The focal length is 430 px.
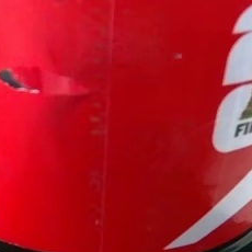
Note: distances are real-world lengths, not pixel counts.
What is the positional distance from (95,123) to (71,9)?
1.4 centimetres

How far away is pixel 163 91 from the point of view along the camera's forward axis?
55 mm

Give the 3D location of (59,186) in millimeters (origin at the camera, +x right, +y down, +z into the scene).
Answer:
(-8, 7, 52)

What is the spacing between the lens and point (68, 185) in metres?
0.05

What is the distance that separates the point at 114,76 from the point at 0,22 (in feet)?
0.05

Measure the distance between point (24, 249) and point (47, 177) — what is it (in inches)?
0.45

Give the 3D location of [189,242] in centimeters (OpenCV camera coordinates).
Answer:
(0.8, 1.6, 6.0)

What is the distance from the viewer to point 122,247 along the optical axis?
0.06m

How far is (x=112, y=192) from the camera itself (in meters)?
0.05

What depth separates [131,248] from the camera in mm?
57

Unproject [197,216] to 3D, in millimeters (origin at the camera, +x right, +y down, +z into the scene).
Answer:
(9, 12, 59)

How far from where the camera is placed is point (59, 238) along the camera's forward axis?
0.179 ft

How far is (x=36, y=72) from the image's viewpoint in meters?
0.05

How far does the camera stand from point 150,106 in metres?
0.06

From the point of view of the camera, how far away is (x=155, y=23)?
0.05 metres
